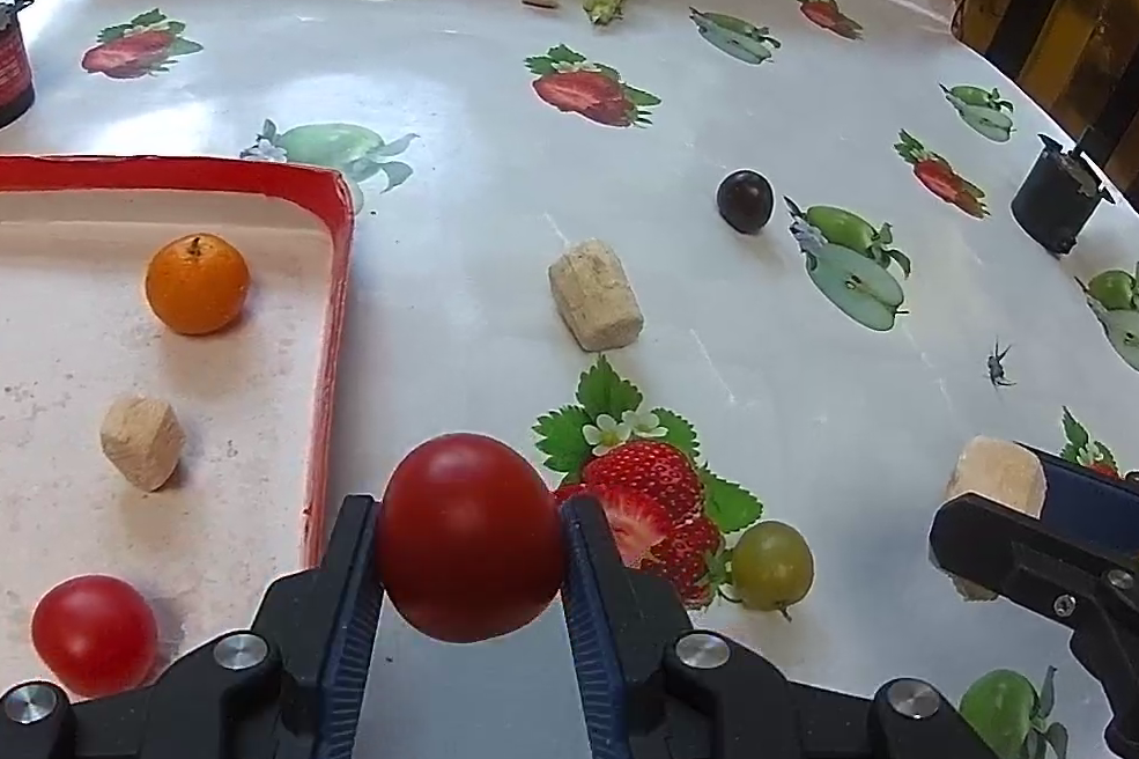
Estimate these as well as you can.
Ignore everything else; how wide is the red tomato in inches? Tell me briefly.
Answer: The red tomato: about 1.2 inches.
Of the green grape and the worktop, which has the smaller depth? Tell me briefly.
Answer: The green grape, I think.
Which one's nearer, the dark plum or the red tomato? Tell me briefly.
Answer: The nearer one is the red tomato.
